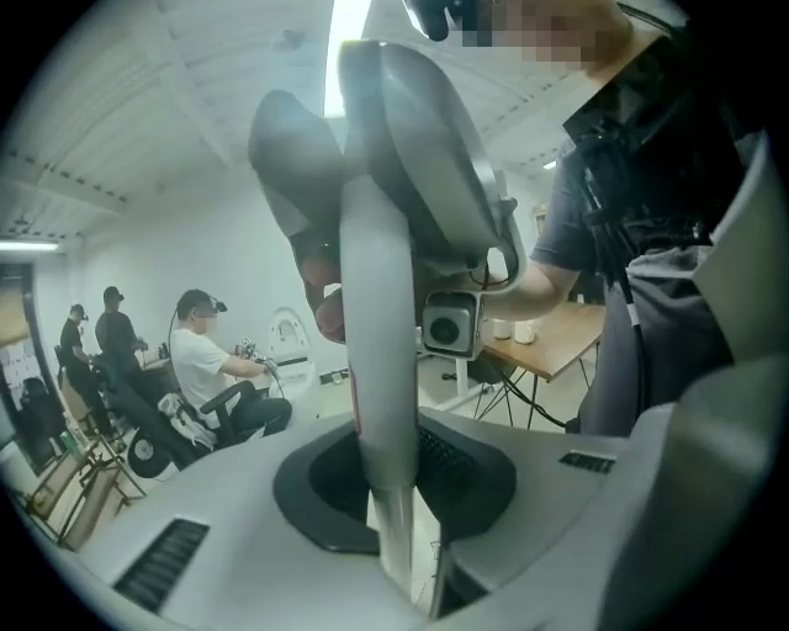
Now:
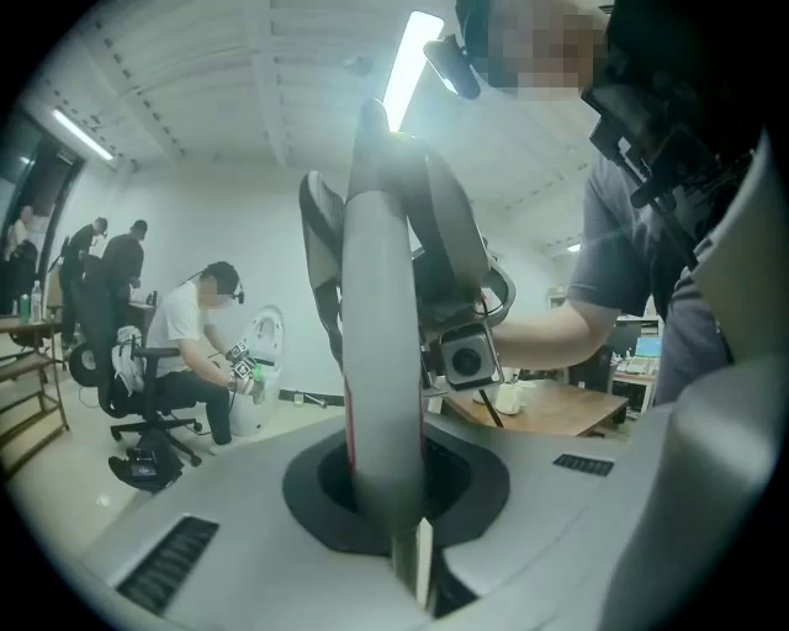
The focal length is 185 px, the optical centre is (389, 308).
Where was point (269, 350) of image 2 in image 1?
[297, 348]
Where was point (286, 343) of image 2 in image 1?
[309, 335]
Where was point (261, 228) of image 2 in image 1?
[237, 237]
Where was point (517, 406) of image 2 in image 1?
[532, 334]
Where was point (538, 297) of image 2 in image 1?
[523, 216]
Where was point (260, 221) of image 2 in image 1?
[233, 230]
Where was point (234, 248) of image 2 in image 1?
[219, 267]
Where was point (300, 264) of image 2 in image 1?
[290, 257]
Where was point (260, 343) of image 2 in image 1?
[286, 345]
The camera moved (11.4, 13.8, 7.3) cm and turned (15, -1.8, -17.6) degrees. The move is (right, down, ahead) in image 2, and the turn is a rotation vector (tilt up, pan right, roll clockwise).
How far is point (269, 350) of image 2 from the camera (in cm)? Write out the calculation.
In image 1: (297, 348)
Lens distortion: too large to triangulate
Depth by eye: about 142.1 cm
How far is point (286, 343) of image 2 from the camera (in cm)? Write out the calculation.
In image 1: (309, 335)
Lens distortion: too large to triangulate
Depth by eye: about 180.4 cm
